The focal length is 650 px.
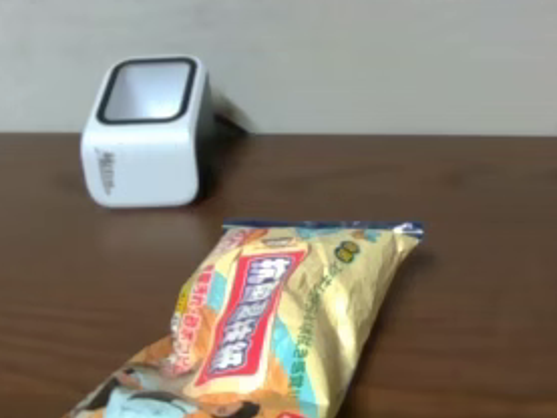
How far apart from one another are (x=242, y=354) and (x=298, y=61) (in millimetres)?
346

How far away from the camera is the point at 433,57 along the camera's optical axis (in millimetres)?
549

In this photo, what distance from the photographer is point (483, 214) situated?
0.458m

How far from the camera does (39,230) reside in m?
0.512

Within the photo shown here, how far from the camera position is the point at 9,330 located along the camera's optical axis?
0.406 metres

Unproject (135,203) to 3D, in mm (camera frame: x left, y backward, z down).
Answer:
(109, -520, -3)

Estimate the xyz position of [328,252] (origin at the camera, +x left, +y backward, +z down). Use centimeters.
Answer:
(-2.7, -33.9, 2.3)

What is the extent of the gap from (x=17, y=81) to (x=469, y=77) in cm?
42.7

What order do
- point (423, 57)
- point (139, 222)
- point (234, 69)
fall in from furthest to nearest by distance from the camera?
point (234, 69), point (423, 57), point (139, 222)

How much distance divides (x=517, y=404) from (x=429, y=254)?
0.453 feet

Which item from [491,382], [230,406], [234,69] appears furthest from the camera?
[234,69]

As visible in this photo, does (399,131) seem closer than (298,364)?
No

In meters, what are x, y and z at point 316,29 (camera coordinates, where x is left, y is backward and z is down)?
(-0.034, -0.560, -0.152)

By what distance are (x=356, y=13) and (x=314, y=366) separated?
1.156 feet

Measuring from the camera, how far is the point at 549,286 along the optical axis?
0.376m

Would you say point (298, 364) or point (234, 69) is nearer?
point (298, 364)

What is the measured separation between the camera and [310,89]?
591 millimetres

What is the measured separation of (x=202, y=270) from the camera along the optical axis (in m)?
0.357

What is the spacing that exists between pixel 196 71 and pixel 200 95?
2.8cm

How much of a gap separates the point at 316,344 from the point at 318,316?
0.018 m

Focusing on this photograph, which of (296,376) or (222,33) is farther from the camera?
(222,33)

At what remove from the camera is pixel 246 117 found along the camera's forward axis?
2.037 feet

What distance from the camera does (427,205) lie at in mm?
479
